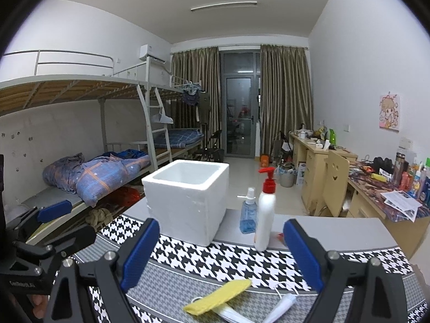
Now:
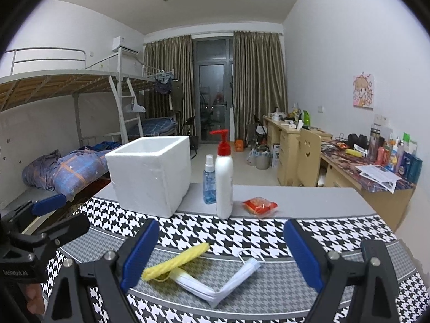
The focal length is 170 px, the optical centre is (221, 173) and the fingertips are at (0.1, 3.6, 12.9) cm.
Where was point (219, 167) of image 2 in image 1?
[263, 204]
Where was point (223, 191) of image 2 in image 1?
[264, 227]
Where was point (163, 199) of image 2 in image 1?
[203, 230]
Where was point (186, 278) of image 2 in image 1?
[229, 312]
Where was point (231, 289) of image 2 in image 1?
out of view
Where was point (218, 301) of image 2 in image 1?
out of view
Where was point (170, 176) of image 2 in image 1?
[211, 208]
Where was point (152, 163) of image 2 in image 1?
[196, 196]
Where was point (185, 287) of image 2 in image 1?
[228, 319]
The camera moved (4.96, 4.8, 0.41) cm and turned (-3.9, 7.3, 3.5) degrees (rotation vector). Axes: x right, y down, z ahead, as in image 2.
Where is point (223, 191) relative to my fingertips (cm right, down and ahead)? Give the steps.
In image 1: (264, 227)
Lens distortion: too large to triangulate
Depth by eye ≈ 35.3 cm
Right of the camera = (x − centre x) × depth / focal length = (223 − 221) × 35.3 / 170 = 0.4 cm
Down from the camera = (y − centre y) × depth / focal length = (191 − 173) × 35.3 / 170 = 3.7 cm
Offset = (right, down, depth) − fingertips = (0.4, 3.7, 35.3) − (0.1, 3.6, 12.9) = (0.3, 0.1, 22.4) cm
Would the fingertips close on that exact spot? no
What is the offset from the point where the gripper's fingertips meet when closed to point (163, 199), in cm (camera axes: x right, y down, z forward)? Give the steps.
In image 1: (203, 230)
Lens distortion: too large to triangulate
Depth by eye ≈ 35.6 cm
Right of the camera ≈ -12.8 cm
Down from the camera ≈ 5.6 cm
Offset = (right, down, depth) − fingertips = (-12.8, 5.6, 35.6) − (0.1, 3.6, 12.9) = (-12.9, 2.0, 22.7) cm
Would the fingertips close on that exact spot? no
